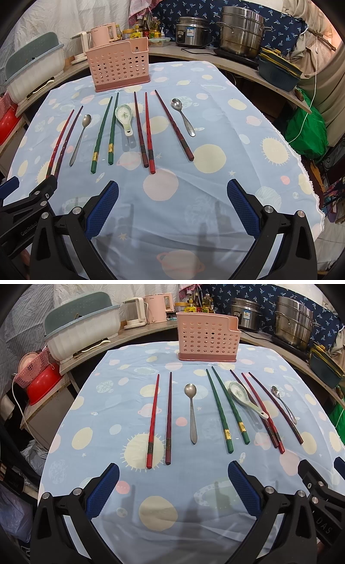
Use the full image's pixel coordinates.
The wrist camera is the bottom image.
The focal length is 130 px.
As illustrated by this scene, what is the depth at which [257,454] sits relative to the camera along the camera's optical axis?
16.9 cm

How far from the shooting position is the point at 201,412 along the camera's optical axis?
0.767 feet

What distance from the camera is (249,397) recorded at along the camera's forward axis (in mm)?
246

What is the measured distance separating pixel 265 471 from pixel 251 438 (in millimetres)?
61

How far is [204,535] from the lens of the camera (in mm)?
110

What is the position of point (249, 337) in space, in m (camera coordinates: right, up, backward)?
(0.425, 0.477, -0.529)

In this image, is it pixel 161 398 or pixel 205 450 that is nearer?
pixel 205 450

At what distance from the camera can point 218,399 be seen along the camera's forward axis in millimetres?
245

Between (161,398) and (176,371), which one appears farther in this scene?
(176,371)

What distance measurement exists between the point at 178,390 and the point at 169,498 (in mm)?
214

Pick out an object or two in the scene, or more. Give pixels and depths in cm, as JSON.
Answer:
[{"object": "counter", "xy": [69, 403], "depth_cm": 48.4}, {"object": "dark maroon chopstick", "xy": [168, 419], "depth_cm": 22.8}, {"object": "red chopstick", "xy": [154, 422], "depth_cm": 22.7}, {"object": "pink perforated holder", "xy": [208, 338], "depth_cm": 29.8}, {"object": "long steel spoon", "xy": [191, 413], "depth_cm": 23.3}]

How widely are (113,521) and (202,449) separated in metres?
0.161

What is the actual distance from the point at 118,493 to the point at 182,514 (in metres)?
0.087

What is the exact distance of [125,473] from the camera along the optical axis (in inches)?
6.74

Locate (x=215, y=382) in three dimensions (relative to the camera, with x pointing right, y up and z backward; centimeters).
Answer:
(10.0, 9.6, -28.7)

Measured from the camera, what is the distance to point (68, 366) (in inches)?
14.18

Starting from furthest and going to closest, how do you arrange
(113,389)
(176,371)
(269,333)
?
(269,333), (176,371), (113,389)

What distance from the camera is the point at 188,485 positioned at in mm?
155
